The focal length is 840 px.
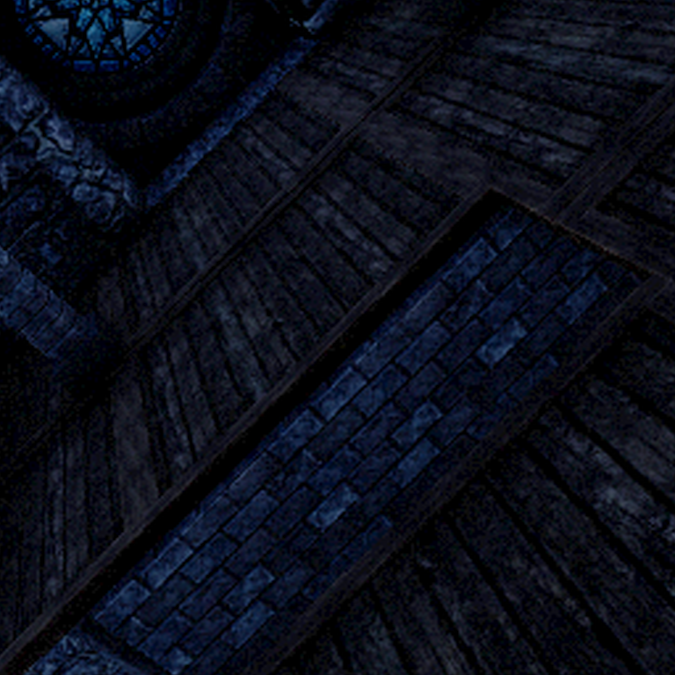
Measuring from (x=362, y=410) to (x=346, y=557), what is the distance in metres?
1.06

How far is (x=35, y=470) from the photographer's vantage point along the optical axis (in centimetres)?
724

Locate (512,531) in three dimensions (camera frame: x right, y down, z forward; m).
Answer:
(0.67, 0.72, 3.65)

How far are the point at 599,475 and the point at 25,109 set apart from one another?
7.34 meters

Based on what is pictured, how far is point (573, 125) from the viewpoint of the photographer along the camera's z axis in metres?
5.08

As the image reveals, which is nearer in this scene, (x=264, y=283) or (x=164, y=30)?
(x=264, y=283)

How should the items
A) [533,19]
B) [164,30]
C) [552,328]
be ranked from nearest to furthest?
[552,328] → [533,19] → [164,30]

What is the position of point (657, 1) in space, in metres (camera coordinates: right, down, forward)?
(2.04, -2.17, 5.31)

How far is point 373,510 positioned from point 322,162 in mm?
2964

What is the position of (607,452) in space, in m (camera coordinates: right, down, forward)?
(1.04, 0.40, 3.58)

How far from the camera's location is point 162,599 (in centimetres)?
561

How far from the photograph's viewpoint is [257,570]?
5741 millimetres

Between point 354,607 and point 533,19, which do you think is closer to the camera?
point 354,607

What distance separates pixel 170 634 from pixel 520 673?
307 cm

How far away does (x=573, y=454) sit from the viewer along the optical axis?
12.0 ft

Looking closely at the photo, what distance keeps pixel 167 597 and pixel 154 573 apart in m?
0.20

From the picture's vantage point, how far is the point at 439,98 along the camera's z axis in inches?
258

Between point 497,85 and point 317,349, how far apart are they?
2388 mm

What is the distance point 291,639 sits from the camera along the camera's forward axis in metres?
4.05

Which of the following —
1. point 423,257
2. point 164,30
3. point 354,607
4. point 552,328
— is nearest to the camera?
point 354,607

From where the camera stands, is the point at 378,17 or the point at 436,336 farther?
the point at 378,17

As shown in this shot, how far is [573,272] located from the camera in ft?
18.2

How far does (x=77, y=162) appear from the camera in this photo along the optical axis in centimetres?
903
